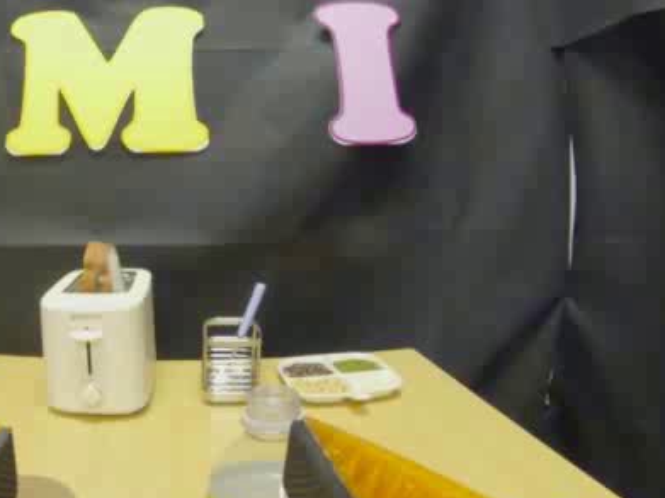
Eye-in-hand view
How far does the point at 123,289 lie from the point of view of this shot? Its depth is about 64.8 cm.
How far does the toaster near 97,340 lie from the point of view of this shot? Its depth is about 55.3 cm.
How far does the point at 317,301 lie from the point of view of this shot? Its depth is about 92.4 cm.
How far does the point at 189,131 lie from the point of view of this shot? Its depth is about 84.2 cm.
